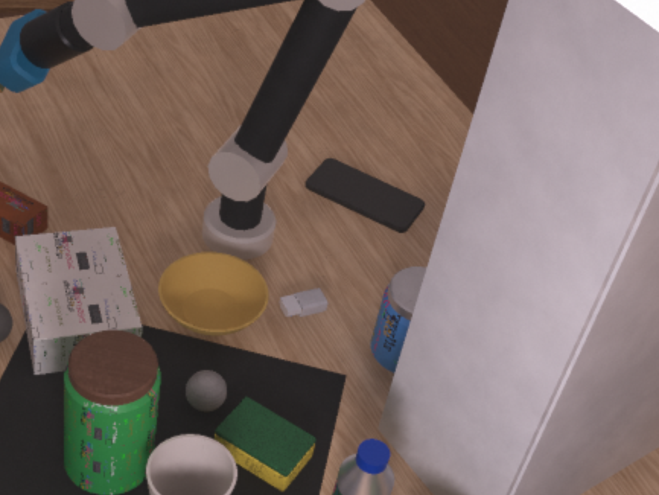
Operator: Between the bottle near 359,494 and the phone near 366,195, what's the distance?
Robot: 1.7 feet
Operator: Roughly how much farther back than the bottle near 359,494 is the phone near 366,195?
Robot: 1.4 feet
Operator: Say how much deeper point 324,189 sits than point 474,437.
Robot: 1.3 feet
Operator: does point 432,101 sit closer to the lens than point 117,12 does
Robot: No
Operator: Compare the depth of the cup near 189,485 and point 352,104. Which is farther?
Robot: Point 352,104
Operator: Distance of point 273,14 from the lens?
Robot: 5.9 feet
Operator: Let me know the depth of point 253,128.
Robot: 4.2 feet
